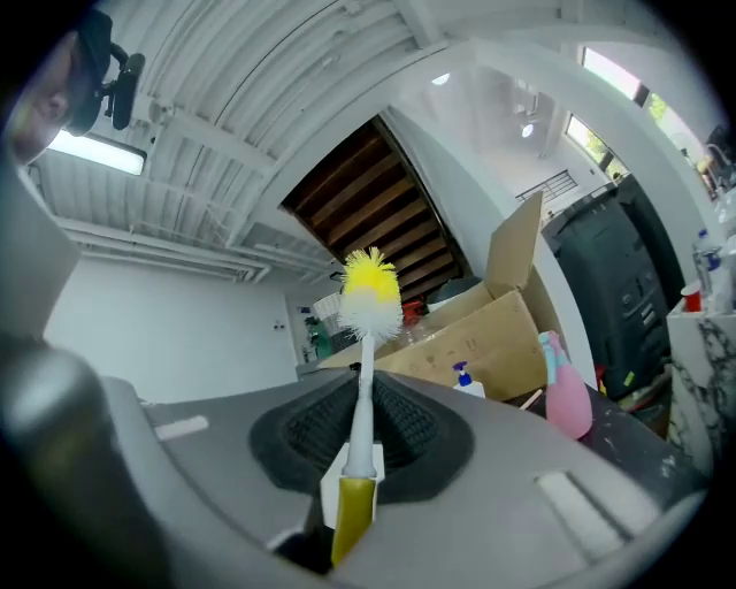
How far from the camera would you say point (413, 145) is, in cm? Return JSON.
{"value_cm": 128.8}
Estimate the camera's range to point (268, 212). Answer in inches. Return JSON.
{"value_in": 62.8}
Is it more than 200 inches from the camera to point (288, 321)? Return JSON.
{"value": false}
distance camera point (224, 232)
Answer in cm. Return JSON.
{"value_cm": 170.1}
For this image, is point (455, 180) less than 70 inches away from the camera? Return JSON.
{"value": true}
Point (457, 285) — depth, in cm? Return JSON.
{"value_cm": 132.0}
